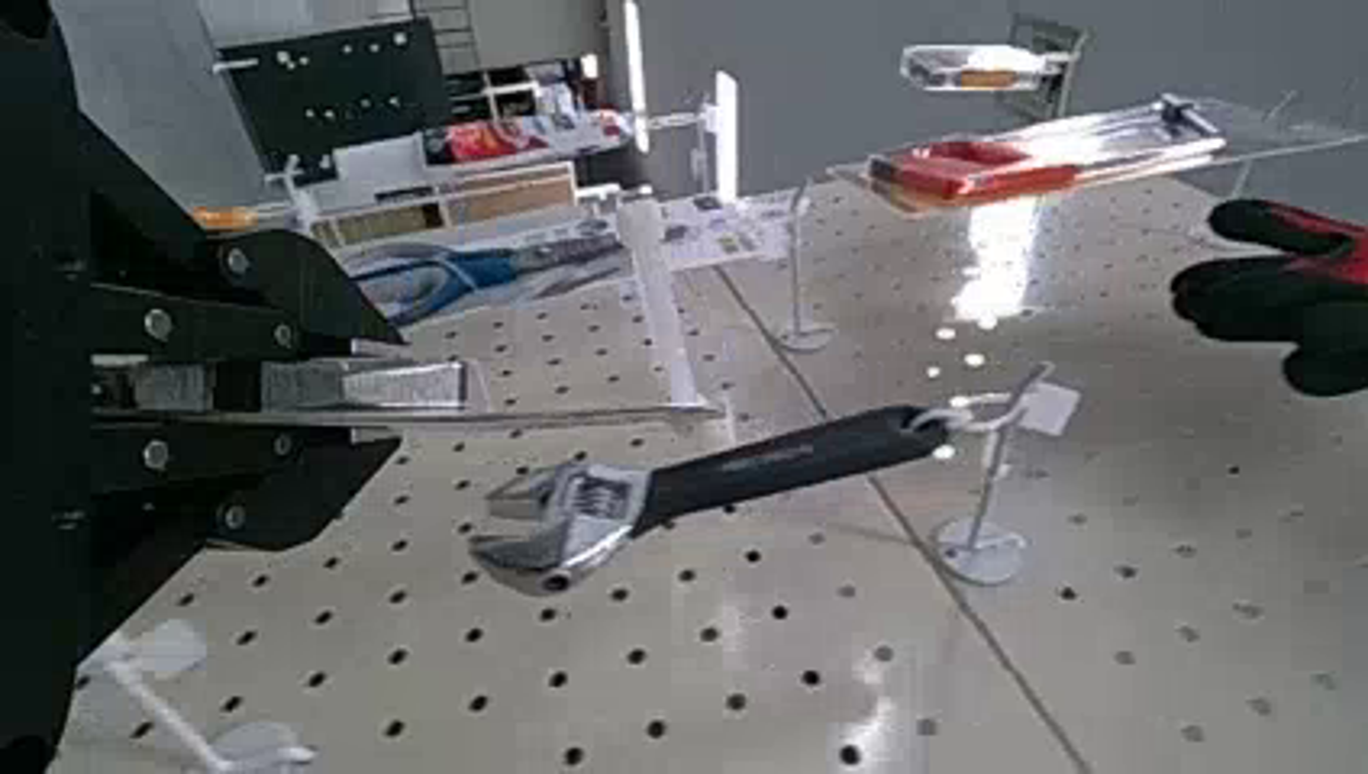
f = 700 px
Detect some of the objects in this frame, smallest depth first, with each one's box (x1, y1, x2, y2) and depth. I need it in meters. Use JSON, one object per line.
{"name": "black-handled adjustable wrench", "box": [471, 406, 949, 593], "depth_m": 0.197}
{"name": "red black glove", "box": [1171, 200, 1368, 397], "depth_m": 0.248}
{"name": "blue-handled pliers", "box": [352, 235, 623, 326], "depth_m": 0.317}
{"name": "black pegboard", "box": [219, 19, 452, 184], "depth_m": 4.340}

